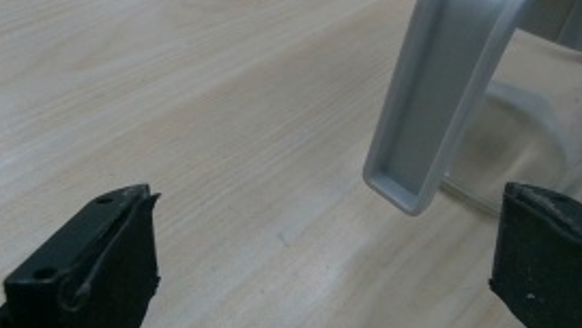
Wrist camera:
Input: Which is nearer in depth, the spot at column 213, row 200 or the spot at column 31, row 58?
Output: The spot at column 213, row 200
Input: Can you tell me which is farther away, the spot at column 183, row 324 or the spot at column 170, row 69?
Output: The spot at column 170, row 69
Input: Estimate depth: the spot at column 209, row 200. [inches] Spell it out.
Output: Six inches
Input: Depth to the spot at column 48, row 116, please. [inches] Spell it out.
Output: Eight inches
